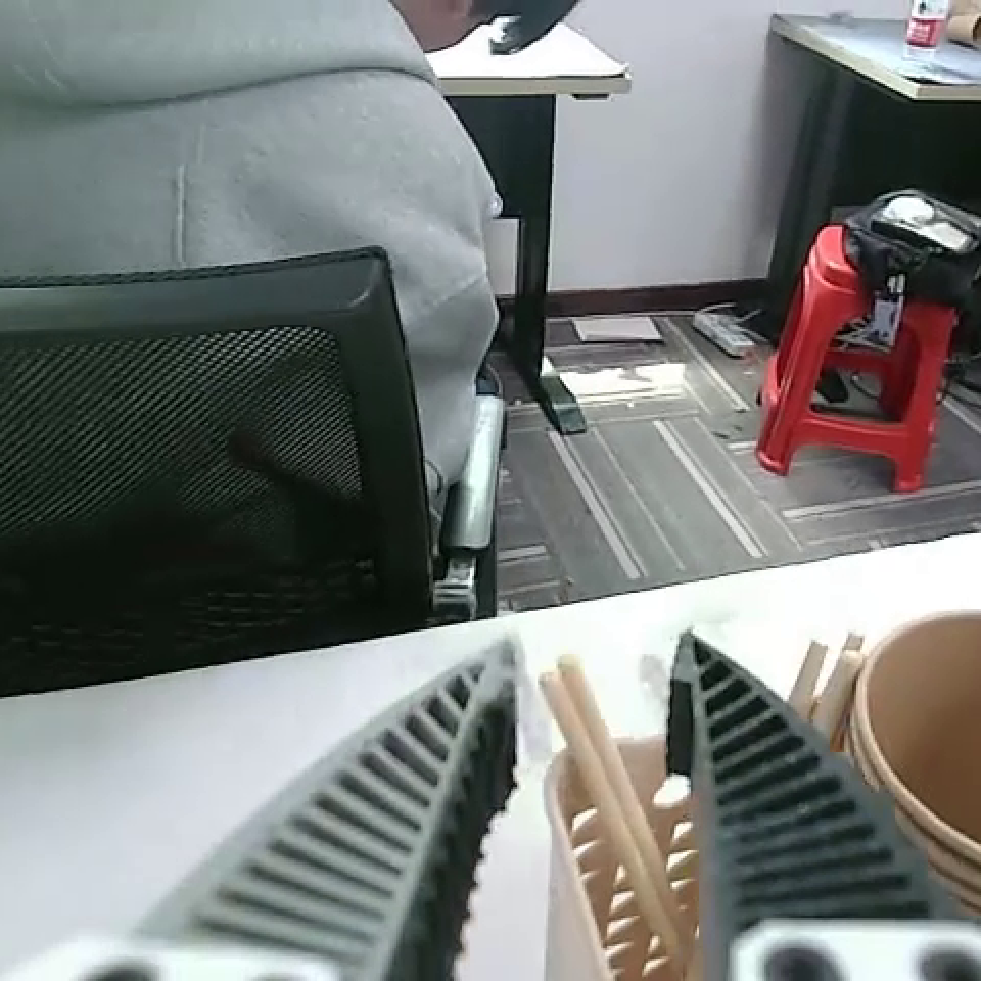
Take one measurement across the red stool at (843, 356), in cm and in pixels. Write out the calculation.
Physical span ≈ 32.7 cm
Opposite edges: (783, 344), (941, 376)
Span in the image = sqrt((941 - 783)^2 + (376 - 344)^2) = 161 px
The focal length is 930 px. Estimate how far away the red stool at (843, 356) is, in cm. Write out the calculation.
Depth = focal length * physical span / span in the image = 930 * 32.7 / 161 = 188.9 cm
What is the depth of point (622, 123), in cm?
243.3
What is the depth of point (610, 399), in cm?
211.9
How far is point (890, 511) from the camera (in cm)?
185.8
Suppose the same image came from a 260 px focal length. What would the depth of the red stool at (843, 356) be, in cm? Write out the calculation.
Depth = focal length * physical span / span in the image = 260 * 32.7 / 161 = 52.8 cm
